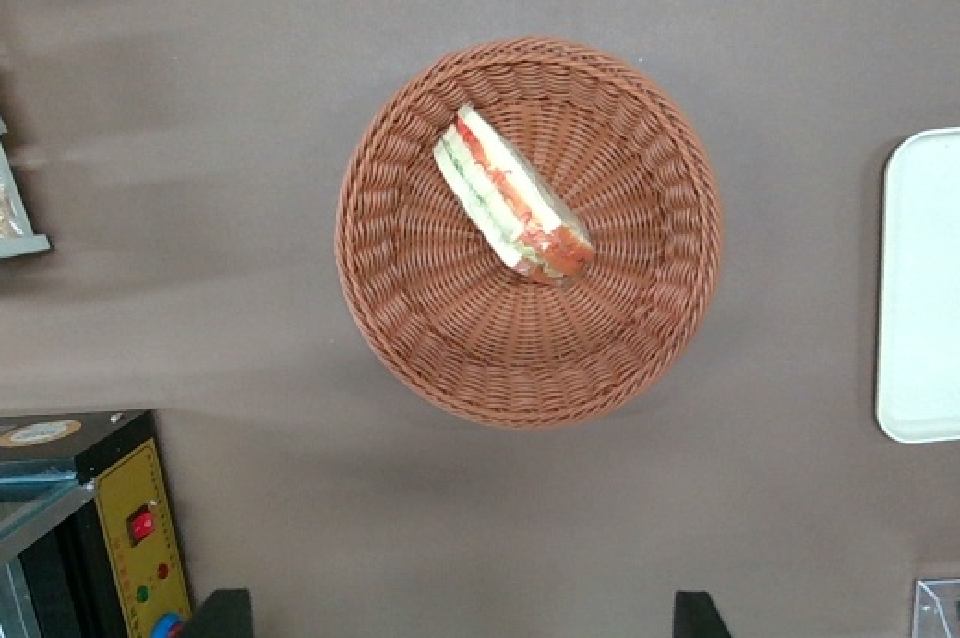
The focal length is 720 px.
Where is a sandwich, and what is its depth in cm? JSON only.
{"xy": [514, 196], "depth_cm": 48.2}
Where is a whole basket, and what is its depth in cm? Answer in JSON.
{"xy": [407, 318], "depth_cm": 59.2}
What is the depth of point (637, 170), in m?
0.568
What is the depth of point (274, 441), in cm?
64.8
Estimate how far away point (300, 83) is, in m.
0.566
